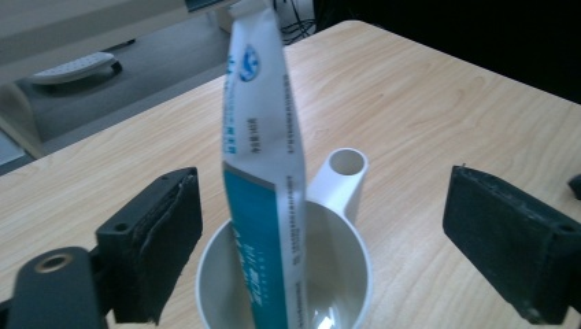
[request] What's the camera depth reading for the stubby round handle at x=345, y=180? In millimetres, please.
[reply] The photo places the stubby round handle at x=345, y=180 at a depth of 156 millimetres.
[request] Checking: how far is the spot at pixel x=400, y=78 from my camera right now? In millimetres, please.
[reply] Relative to the camera, the spot at pixel x=400, y=78 sits at a depth of 381 millimetres.
[request] Is the white-and-teal toothpaste tube at x=265, y=156 less than 200 millimetres away from where the picture was taken? Return a boolean.
[reply] true
